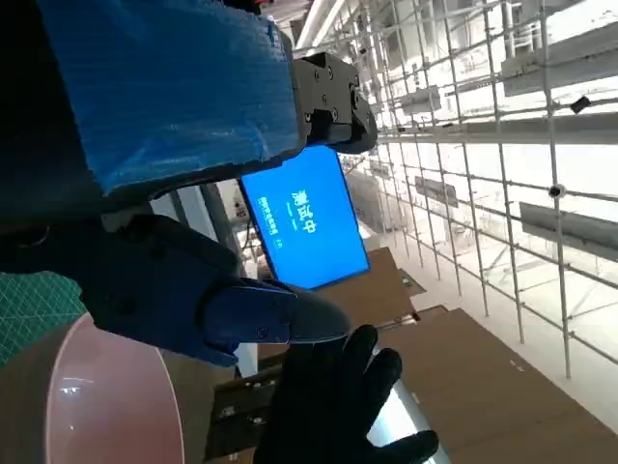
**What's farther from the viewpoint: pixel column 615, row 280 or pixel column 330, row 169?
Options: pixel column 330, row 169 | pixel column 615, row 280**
pixel column 615, row 280

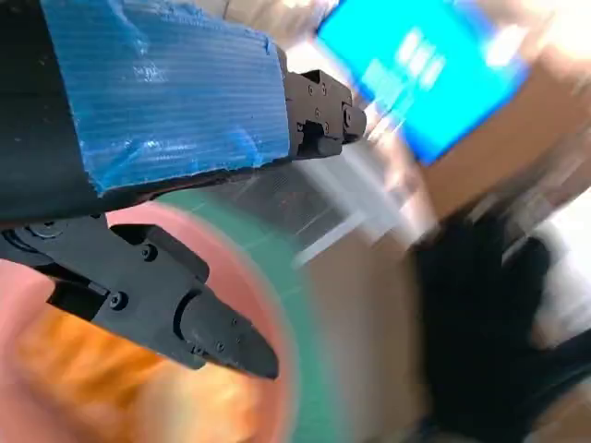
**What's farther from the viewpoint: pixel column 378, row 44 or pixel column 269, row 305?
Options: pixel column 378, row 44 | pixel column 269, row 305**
pixel column 378, row 44

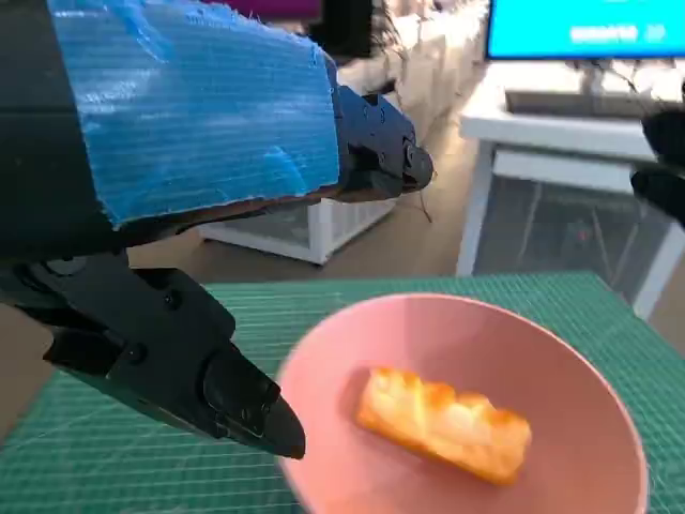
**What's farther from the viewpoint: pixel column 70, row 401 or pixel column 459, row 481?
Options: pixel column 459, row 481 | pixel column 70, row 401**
pixel column 70, row 401

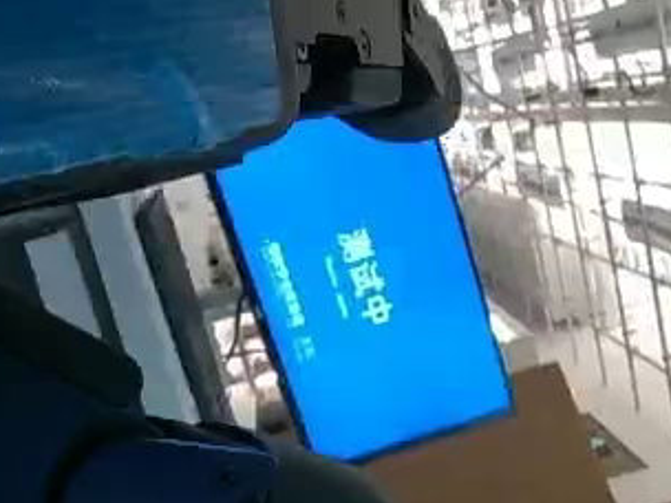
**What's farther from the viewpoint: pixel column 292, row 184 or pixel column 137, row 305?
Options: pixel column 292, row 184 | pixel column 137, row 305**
pixel column 292, row 184

